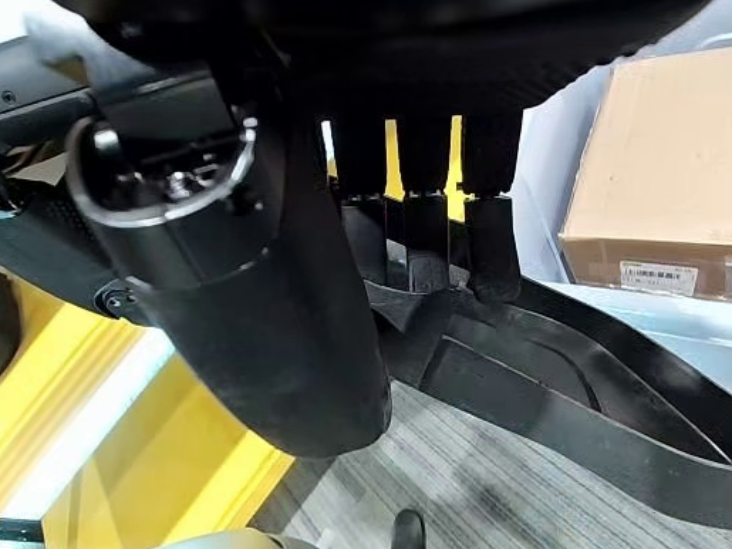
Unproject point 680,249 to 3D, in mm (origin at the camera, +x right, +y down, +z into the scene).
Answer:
(312, -25, 418)

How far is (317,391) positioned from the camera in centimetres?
8.5

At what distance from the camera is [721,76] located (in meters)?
0.438

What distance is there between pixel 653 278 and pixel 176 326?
0.512 meters

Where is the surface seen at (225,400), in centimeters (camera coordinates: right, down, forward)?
(-2.7, 2.4, 8.3)

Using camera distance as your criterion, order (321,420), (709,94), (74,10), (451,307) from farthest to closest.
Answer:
(709,94)
(451,307)
(321,420)
(74,10)

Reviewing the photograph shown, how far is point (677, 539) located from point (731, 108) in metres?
0.575

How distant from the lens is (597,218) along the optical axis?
467mm

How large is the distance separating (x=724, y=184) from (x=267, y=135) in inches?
20.67

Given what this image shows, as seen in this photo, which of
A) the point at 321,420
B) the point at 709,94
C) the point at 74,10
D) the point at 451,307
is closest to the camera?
the point at 74,10

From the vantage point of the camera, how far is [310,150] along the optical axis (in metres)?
0.069

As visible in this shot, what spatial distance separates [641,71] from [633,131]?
2.78 inches

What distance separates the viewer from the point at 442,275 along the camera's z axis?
0.428 ft

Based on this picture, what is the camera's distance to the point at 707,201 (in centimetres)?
42.4

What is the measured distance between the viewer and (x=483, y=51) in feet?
0.186

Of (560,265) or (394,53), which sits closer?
(394,53)

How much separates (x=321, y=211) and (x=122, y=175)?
0.029 metres

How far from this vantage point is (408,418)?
93.4 cm

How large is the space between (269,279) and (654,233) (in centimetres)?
48.2

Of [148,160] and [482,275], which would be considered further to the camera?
[482,275]

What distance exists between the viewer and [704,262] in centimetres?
41.3

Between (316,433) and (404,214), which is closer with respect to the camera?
(316,433)

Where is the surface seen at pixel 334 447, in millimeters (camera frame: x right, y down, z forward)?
(-8, 41, 103)
